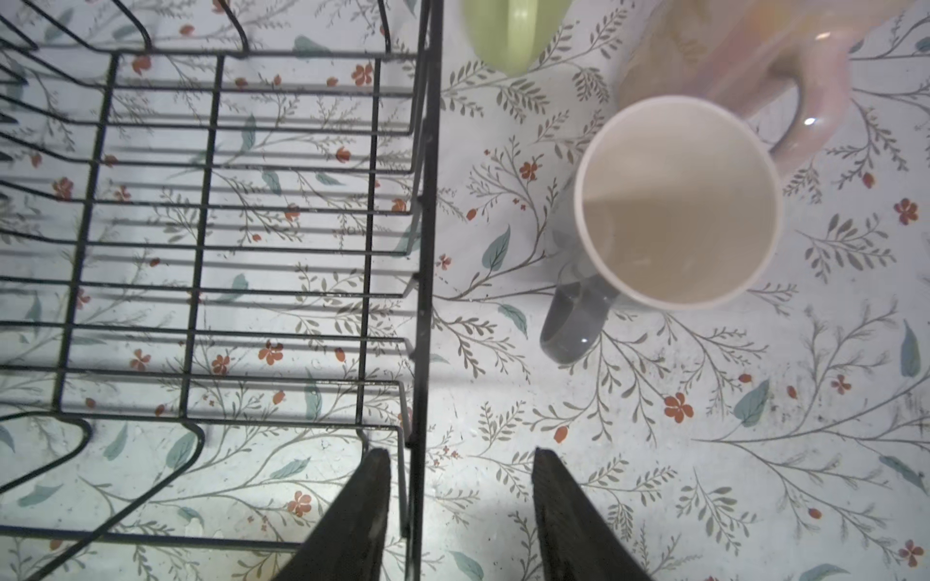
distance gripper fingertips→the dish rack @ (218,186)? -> Something like 260 mm.
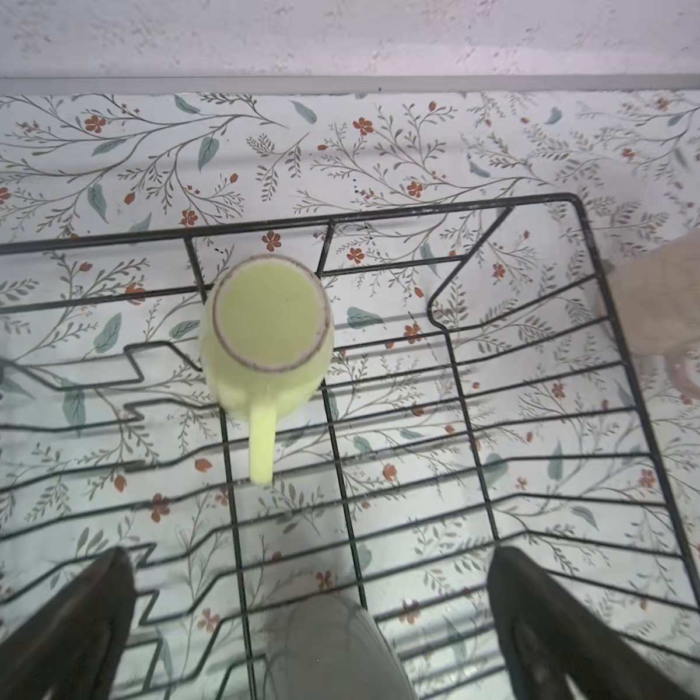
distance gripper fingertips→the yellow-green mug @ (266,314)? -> Something like 112 mm.
